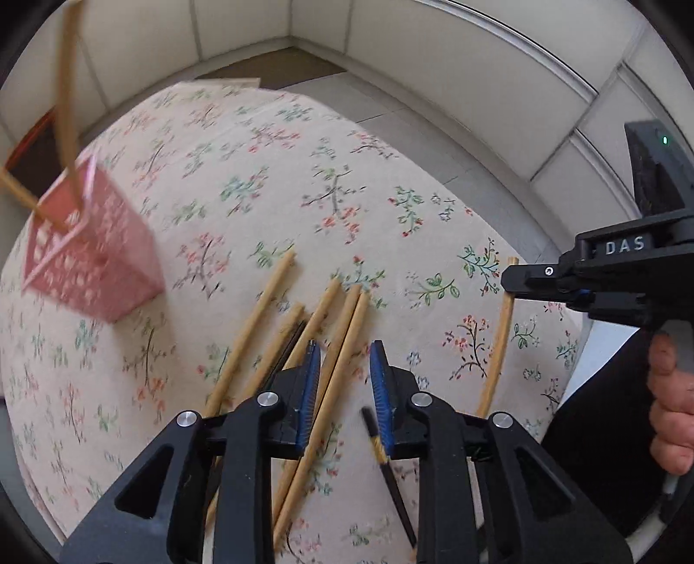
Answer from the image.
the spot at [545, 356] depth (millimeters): 186
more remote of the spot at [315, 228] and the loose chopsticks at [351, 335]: spot at [315, 228]
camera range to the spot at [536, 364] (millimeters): 182
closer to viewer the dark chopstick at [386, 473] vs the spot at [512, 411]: dark chopstick at [386, 473]
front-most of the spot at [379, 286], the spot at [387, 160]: spot at [379, 286]
